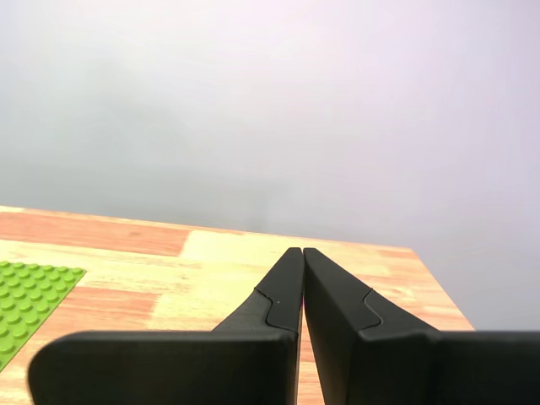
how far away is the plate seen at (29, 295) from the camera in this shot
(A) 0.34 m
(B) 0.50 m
A
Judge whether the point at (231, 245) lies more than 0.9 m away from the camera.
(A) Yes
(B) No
B
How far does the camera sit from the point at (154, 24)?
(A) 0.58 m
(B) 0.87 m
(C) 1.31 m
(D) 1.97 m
B
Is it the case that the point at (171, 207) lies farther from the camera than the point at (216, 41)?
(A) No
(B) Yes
B
